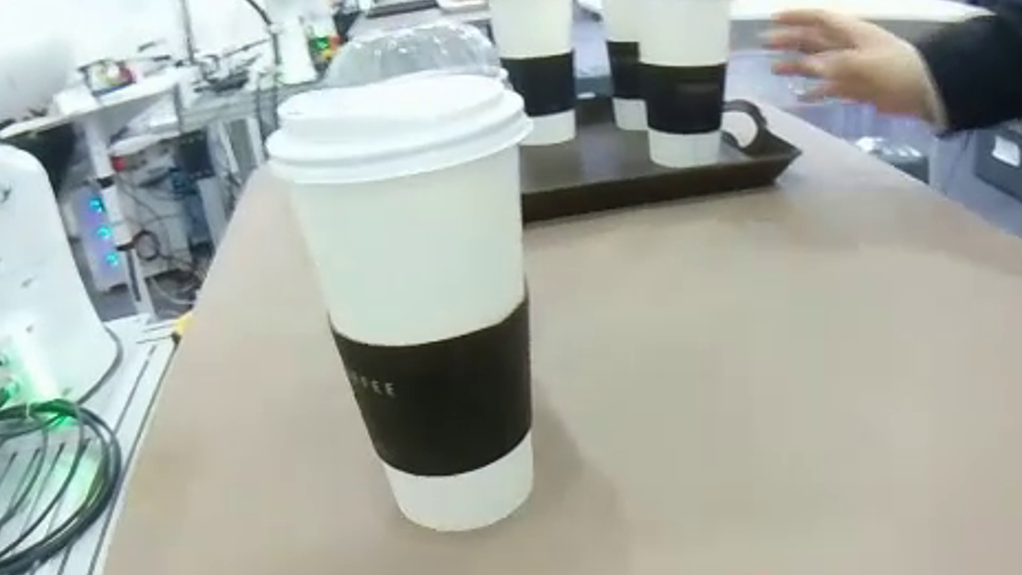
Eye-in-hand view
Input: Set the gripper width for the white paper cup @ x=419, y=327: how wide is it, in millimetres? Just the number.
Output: 72
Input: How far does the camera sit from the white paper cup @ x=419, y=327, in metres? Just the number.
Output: 0.260
